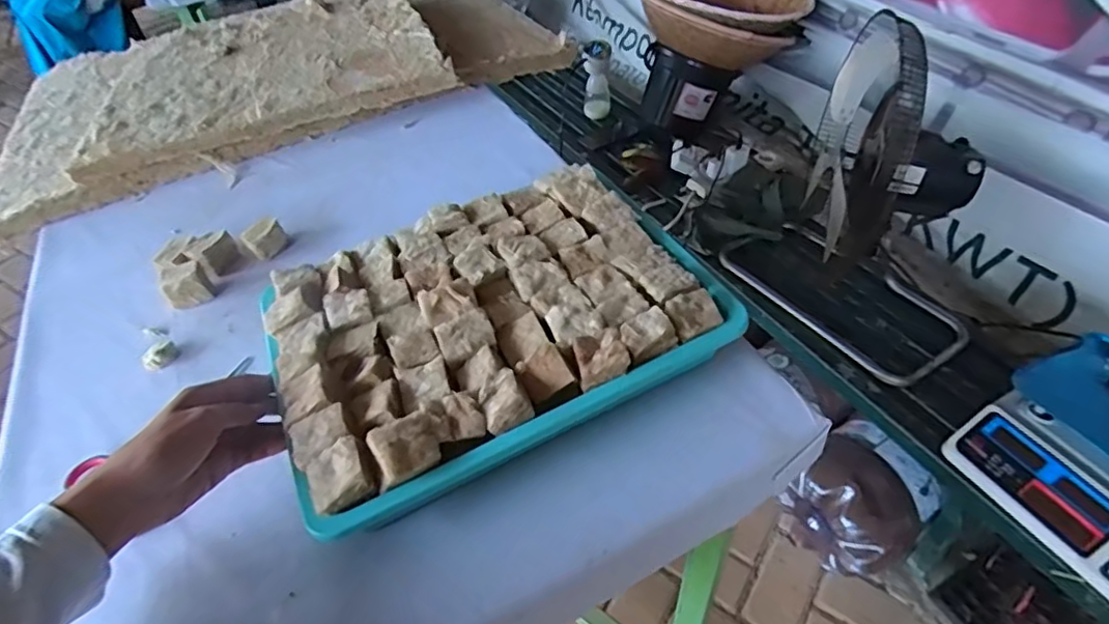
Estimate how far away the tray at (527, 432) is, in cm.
51.9
